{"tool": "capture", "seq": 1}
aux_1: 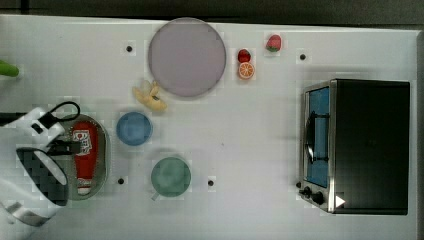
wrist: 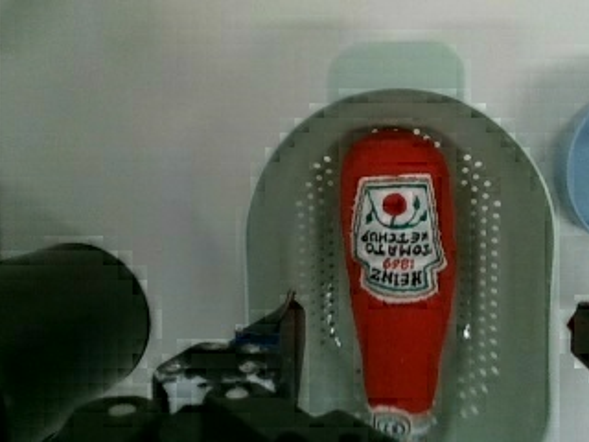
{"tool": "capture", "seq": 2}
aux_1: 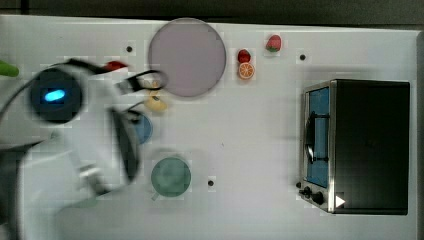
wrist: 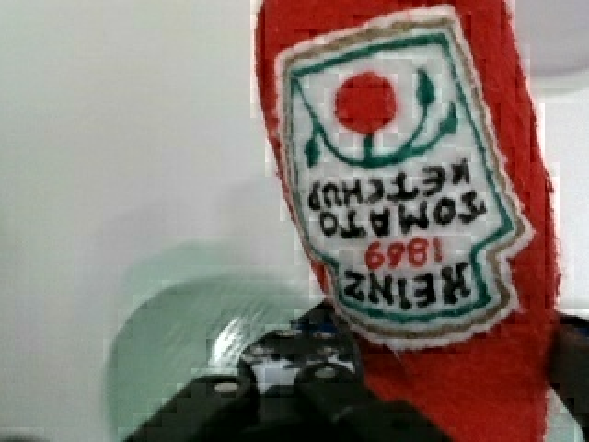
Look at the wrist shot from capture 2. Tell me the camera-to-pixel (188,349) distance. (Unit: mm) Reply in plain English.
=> Pixel (188,349) appears at a camera distance of 410 millimeters.
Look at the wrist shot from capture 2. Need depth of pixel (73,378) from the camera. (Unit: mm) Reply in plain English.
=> In camera coordinates, pixel (73,378) has a depth of 406 millimeters.
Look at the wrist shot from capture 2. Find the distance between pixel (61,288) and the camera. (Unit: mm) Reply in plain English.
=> The depth of pixel (61,288) is 409 millimeters.
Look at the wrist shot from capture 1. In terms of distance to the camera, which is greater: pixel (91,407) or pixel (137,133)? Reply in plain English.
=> Between pixel (91,407) and pixel (137,133), the greater distance from the camera belongs to pixel (137,133).
